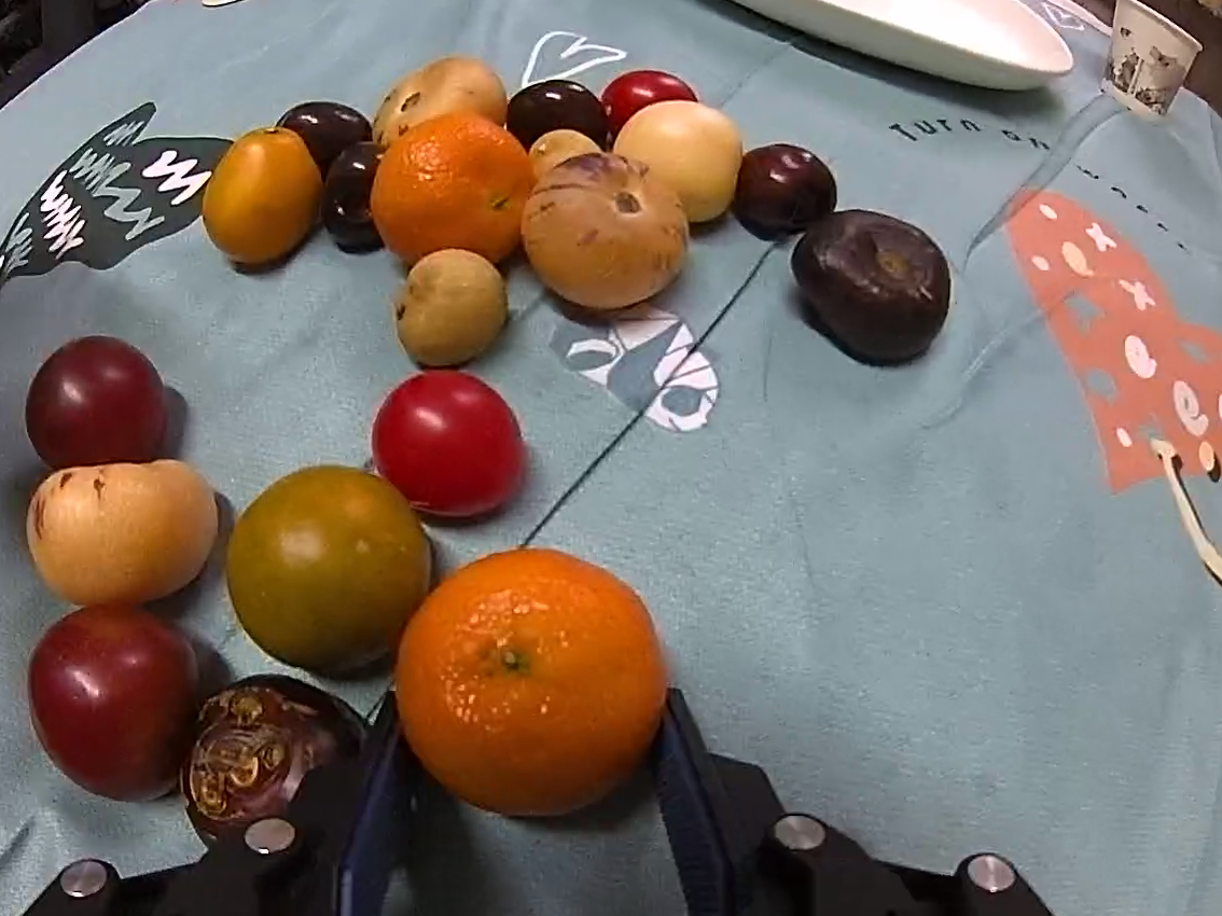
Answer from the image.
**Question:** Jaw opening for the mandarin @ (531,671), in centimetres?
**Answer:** 4.4 cm

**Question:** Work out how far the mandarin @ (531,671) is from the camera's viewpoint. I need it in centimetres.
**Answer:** 9.6 cm

